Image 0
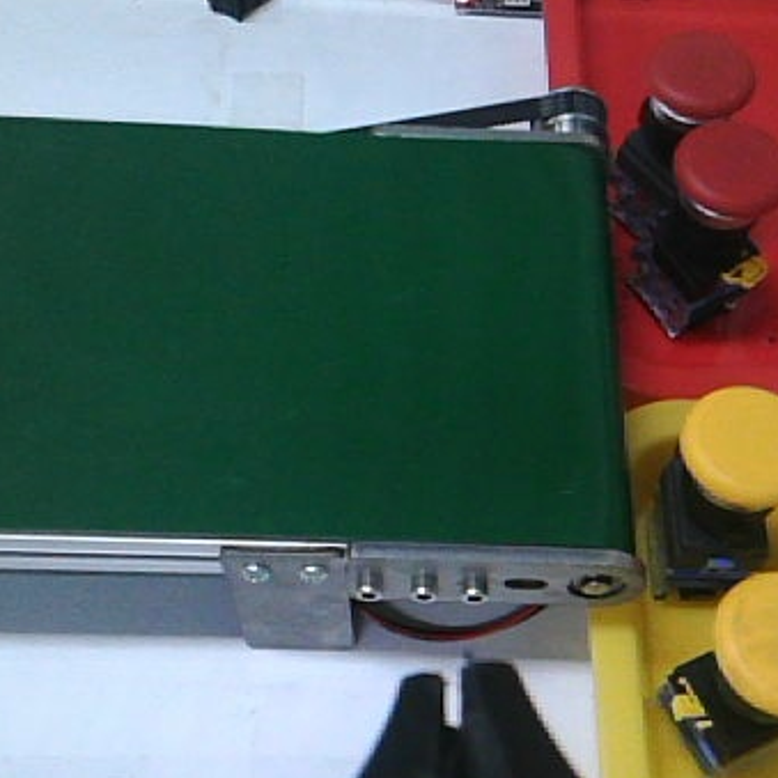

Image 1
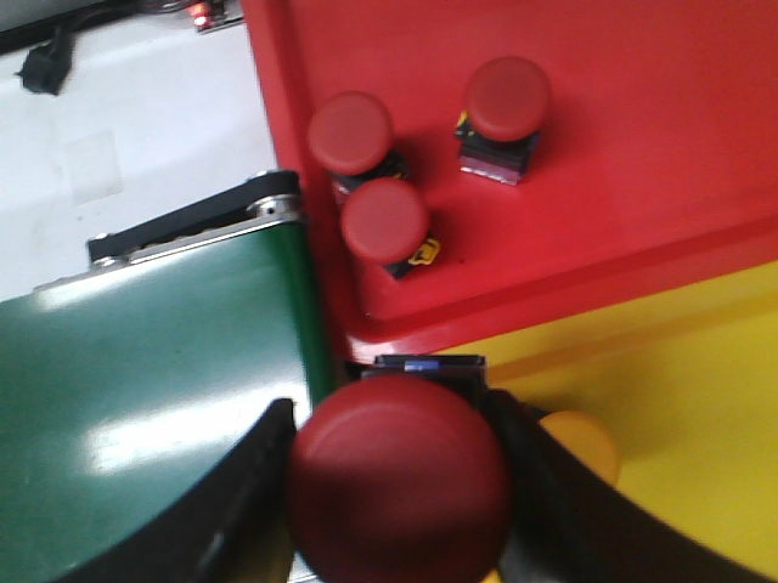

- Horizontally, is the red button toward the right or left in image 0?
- right
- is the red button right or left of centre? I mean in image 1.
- right
